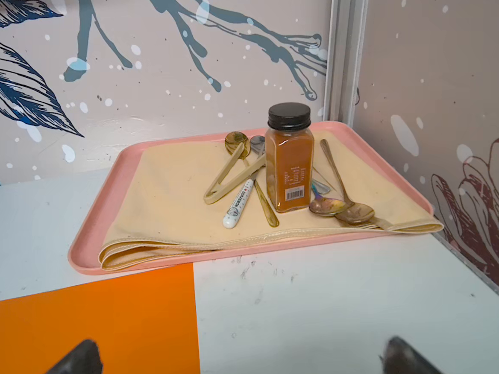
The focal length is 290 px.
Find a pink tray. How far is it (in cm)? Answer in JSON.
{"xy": [87, 243], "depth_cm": 31.3}
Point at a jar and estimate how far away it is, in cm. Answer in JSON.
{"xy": [289, 139], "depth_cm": 28.4}
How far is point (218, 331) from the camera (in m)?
0.23
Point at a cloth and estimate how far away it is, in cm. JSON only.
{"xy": [164, 224], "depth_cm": 32.1}
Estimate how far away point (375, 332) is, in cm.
21.8
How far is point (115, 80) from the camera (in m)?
0.46
